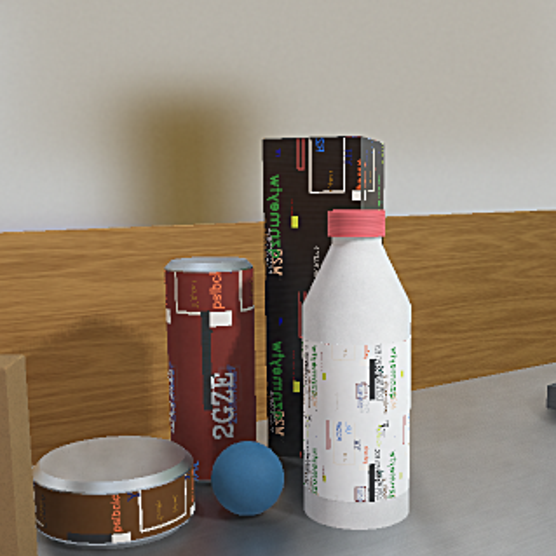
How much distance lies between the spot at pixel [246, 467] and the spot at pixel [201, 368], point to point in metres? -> 0.074
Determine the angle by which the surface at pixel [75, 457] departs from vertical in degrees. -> 90
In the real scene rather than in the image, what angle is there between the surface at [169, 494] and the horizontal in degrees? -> 90
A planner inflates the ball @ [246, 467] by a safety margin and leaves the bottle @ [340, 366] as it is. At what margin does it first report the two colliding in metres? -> 0.011
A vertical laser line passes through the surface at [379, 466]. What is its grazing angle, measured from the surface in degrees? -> 0
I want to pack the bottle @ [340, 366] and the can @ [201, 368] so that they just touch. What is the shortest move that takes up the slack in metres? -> 0.047
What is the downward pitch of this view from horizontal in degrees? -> 6
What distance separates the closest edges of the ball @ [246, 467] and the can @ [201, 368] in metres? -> 0.022
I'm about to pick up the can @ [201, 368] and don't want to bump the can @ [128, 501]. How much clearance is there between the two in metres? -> 0.016
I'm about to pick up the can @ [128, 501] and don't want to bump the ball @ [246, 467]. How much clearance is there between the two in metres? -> 0.009
